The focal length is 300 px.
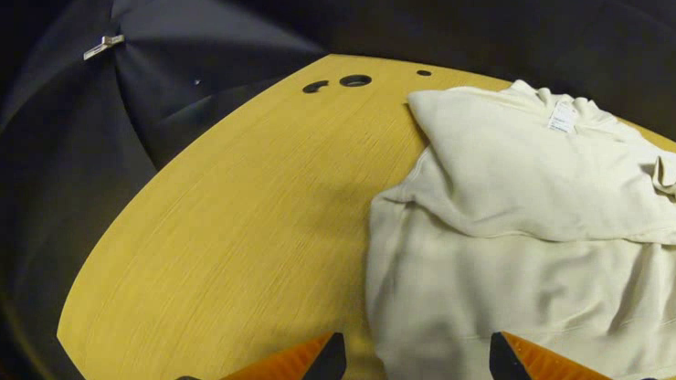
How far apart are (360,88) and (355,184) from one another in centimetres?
25.0

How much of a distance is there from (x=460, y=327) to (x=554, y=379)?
0.328 feet

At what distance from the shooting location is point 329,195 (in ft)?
0.93

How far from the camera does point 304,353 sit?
116 millimetres

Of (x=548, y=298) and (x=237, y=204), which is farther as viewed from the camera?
(x=237, y=204)

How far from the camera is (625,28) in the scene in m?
0.20

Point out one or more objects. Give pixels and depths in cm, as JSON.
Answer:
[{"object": "cream sweatshirt", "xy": [542, 250], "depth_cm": 18.7}, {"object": "wooden table", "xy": [231, 241], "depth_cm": 26.2}]

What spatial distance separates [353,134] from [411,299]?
24.0 centimetres

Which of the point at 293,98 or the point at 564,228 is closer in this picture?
the point at 564,228

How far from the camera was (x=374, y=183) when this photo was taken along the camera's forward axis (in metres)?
0.28

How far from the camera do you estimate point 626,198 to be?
0.20 m

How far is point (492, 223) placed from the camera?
0.21 m

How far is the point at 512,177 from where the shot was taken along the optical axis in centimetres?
24.6

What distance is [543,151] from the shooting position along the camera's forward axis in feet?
0.89

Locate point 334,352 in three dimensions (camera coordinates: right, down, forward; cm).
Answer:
(-0.7, 8.9, 12.4)

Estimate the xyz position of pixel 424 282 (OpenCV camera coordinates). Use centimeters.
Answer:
(6.0, 7.6, 19.2)

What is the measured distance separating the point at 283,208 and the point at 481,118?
25.4 centimetres

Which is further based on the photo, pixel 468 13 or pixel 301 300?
pixel 468 13
